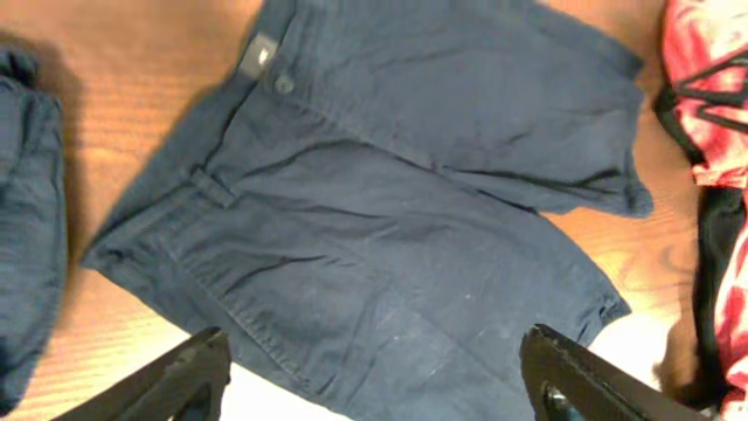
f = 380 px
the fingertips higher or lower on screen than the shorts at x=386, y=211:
lower
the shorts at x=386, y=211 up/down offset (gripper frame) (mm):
97 down
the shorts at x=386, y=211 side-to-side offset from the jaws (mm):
9 right
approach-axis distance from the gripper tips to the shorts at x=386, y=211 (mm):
274
